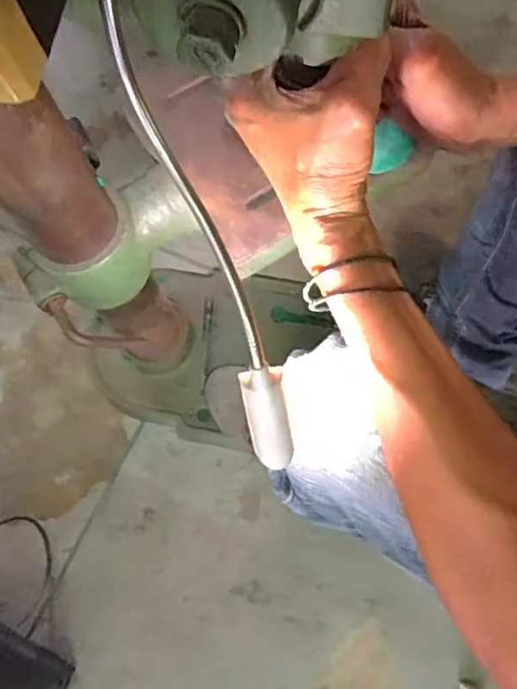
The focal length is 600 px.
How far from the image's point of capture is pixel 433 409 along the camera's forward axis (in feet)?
0.94

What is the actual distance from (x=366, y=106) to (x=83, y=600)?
0.83m

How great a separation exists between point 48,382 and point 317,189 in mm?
775

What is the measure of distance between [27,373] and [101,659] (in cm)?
41.8

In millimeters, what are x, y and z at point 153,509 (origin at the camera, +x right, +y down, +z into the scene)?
(-152, 234, 921)

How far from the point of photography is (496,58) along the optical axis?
3.286ft

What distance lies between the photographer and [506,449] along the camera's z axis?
293 mm

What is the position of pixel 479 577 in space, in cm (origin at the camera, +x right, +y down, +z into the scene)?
(9.4, 9.8, 26.8)

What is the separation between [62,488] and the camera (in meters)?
0.93

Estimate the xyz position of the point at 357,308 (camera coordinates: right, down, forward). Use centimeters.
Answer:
(4.9, -1.8, 29.8)

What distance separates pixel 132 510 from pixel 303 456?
63.2 cm

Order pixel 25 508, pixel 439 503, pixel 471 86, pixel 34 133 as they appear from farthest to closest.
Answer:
pixel 25 508
pixel 34 133
pixel 471 86
pixel 439 503

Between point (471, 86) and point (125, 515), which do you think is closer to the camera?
point (471, 86)

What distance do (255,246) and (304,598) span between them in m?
0.56

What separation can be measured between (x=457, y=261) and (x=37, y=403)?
0.66 m

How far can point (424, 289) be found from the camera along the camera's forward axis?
36.27 inches

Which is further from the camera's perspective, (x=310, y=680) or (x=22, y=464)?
(x=22, y=464)

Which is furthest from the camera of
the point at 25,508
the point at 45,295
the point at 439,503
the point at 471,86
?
the point at 25,508

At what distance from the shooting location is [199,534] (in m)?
0.91

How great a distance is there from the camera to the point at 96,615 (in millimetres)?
891

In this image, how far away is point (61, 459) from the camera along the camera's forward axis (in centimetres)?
94.1

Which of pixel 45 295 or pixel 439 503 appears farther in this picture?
pixel 45 295

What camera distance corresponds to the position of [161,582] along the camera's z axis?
2.952ft
